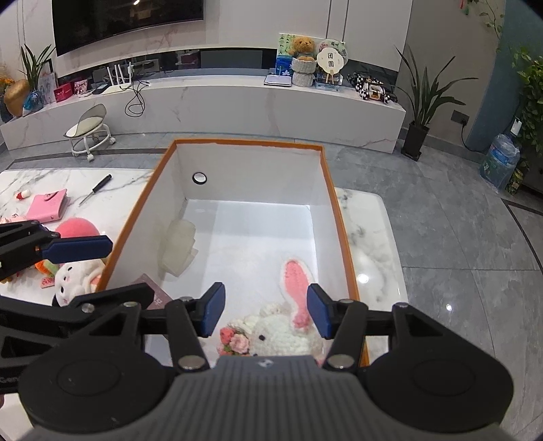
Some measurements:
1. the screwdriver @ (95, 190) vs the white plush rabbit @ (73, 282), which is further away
the screwdriver
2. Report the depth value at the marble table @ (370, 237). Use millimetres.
384 mm
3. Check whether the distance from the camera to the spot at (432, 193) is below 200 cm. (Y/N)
Y
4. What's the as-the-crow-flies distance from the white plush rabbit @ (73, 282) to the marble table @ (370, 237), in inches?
16 in
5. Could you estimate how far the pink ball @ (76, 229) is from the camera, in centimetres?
28 cm
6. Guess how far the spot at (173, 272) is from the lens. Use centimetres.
31 cm
